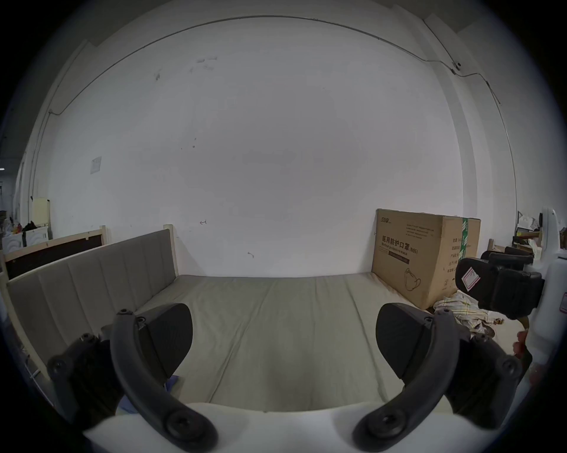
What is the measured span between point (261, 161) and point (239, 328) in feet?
3.148

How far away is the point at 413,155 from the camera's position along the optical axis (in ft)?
3.505

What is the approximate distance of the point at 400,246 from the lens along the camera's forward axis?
2.872 ft

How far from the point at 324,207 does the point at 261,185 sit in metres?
0.444

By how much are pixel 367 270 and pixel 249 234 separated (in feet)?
3.091

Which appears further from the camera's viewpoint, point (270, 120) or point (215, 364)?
point (270, 120)

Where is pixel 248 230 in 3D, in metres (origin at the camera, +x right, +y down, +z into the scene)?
(-0.231, 0.020, 1.095)

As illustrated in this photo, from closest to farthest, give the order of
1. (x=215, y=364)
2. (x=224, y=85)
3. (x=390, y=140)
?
(x=215, y=364), (x=224, y=85), (x=390, y=140)

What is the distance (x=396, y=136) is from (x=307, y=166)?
846mm

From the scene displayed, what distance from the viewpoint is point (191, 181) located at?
3.354 ft

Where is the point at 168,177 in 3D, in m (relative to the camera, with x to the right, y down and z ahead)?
(-0.836, -0.367, 1.003)

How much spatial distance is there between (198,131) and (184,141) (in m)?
0.124

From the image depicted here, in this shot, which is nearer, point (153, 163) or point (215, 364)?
point (215, 364)

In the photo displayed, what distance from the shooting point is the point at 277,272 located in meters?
1.144

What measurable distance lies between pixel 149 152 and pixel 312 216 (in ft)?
4.477

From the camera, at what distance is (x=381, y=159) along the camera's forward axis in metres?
1.075

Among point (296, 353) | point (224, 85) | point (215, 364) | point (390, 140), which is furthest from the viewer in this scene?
point (390, 140)

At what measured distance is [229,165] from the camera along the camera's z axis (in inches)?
40.48

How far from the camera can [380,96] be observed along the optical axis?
99.1 centimetres

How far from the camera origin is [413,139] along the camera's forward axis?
1.050 m

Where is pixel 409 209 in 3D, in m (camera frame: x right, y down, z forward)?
(1.033, -0.149, 1.123)

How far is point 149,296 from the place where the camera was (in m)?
0.700

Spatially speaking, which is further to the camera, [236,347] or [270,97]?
[270,97]
